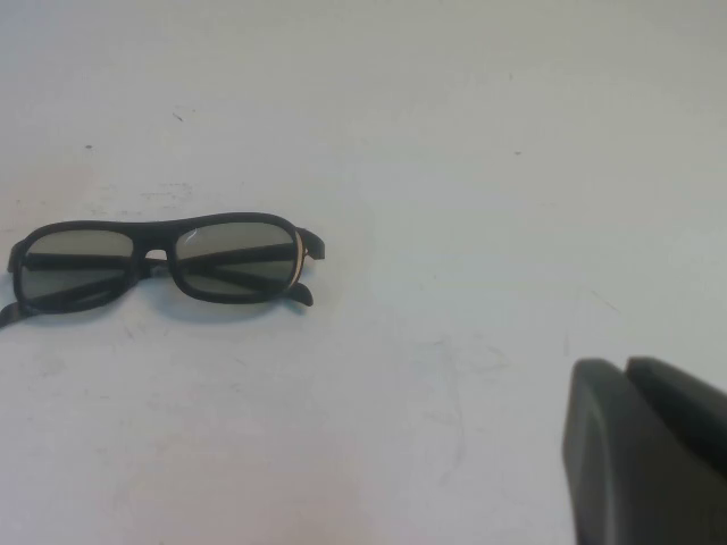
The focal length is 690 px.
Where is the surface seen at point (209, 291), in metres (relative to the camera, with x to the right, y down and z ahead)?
(-0.071, 0.002, 0.322)

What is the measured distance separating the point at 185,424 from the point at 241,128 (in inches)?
9.05

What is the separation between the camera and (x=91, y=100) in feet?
1.571

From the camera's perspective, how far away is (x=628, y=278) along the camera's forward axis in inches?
13.41

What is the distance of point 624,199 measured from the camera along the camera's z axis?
1.262 ft

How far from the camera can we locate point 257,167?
41.1cm

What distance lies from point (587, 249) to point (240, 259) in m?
0.175

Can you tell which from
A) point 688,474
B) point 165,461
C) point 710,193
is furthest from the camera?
point 710,193

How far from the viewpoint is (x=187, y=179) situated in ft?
1.320

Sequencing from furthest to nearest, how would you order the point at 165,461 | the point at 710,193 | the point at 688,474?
the point at 710,193 > the point at 165,461 > the point at 688,474

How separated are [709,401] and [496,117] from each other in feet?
1.239

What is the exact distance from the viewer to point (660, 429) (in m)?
0.086

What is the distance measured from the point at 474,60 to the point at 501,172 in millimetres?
143

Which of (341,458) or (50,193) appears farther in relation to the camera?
(50,193)

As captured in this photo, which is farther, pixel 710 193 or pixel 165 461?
pixel 710 193

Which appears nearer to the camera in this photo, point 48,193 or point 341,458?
point 341,458

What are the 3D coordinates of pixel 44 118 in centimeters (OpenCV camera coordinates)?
(-21.0, -11.2, 46.2)

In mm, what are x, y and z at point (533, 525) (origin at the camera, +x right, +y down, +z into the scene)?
(63, 87, 253)

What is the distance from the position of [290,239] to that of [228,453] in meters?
0.108

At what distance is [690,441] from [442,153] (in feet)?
1.153

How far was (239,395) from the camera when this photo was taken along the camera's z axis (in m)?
0.287

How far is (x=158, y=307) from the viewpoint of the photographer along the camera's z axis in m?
0.330

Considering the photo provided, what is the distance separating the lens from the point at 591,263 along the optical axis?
34.5 centimetres
